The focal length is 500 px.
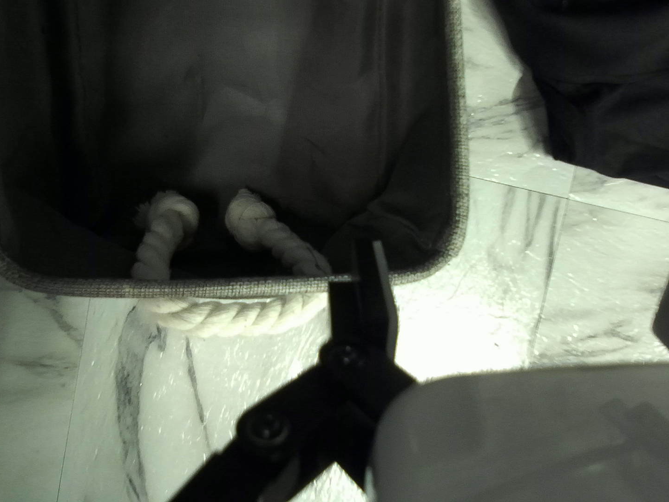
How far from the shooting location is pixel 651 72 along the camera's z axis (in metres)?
0.343

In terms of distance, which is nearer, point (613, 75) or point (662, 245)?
point (613, 75)

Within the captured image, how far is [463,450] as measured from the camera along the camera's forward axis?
2.61 inches

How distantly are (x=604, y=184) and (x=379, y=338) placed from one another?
0.335m

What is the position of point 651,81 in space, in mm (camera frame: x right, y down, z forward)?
(214, -114, 352)

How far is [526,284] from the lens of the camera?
37.1cm

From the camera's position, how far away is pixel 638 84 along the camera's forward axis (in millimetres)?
350

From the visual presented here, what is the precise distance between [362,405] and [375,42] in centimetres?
28.4

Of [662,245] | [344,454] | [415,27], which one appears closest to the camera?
[344,454]

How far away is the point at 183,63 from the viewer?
30.1 cm

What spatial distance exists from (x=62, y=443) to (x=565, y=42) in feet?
1.325

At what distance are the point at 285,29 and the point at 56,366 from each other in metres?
0.254

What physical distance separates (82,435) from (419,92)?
0.292 meters

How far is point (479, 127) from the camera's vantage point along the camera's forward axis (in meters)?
0.351

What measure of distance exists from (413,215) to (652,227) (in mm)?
248

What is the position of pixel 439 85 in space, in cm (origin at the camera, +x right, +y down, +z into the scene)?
(4.8, -7.6, 23.4)

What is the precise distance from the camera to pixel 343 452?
0.104 meters

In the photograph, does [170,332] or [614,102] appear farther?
[614,102]

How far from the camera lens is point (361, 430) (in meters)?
0.103

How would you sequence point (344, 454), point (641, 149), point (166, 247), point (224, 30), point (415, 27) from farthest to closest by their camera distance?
point (641, 149) > point (224, 30) > point (415, 27) > point (166, 247) > point (344, 454)

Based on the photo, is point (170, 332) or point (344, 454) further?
point (170, 332)

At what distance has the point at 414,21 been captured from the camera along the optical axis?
0.923ft

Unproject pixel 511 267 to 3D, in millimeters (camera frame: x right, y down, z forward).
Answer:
(127, 12, 367)
